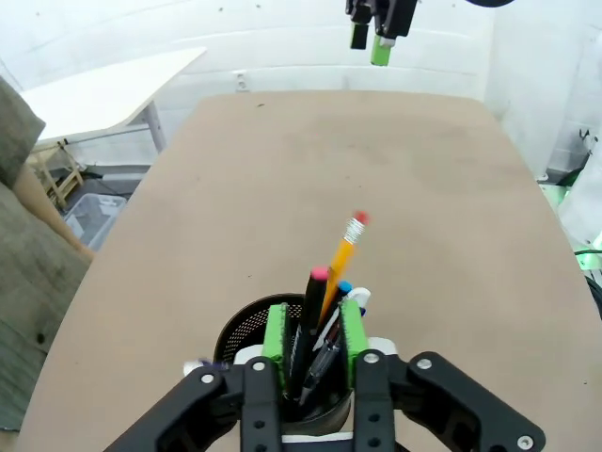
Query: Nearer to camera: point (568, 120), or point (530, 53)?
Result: point (530, 53)
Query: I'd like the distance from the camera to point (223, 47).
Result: 1.332 m
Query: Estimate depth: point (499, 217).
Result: 0.374 m
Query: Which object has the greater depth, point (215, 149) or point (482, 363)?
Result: point (215, 149)
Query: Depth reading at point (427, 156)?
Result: 0.468 m
